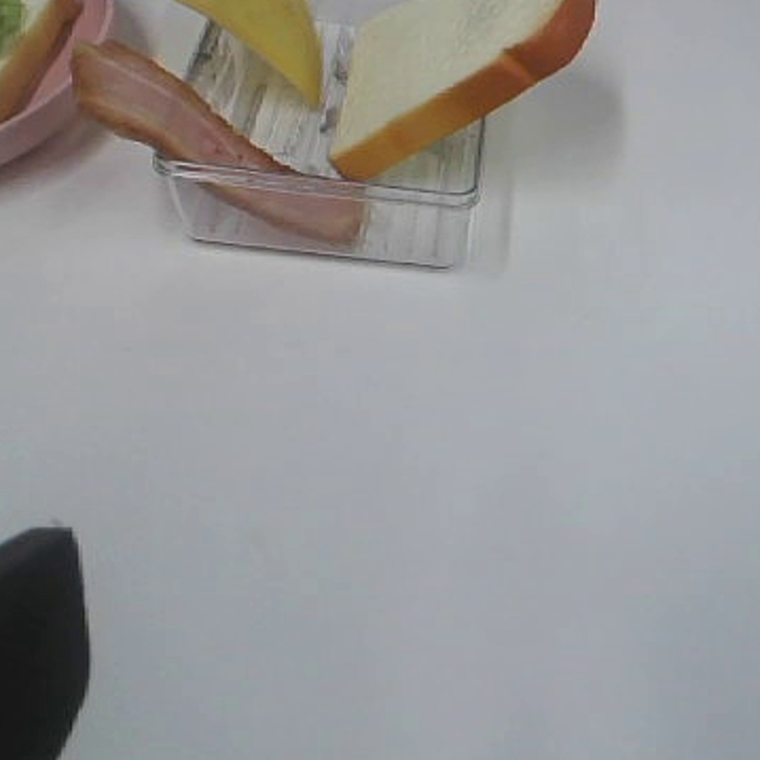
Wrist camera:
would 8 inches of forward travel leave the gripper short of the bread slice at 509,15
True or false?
true
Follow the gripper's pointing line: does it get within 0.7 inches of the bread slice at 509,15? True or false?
false
